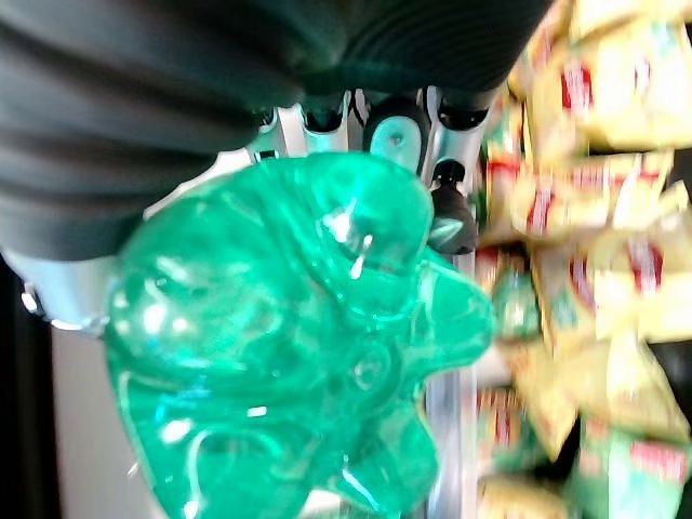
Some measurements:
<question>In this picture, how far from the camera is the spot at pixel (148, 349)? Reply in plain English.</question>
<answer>Seen from the camera, the spot at pixel (148, 349) lies at a depth of 89 mm.</answer>
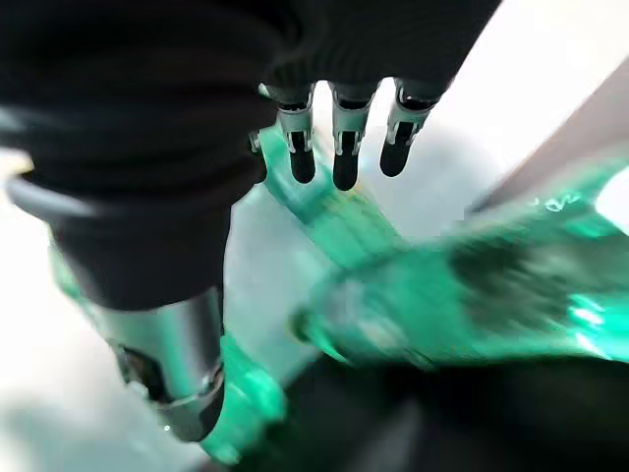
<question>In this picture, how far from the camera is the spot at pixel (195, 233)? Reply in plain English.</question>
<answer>Seen from the camera, the spot at pixel (195, 233) lies at a depth of 64 mm.</answer>
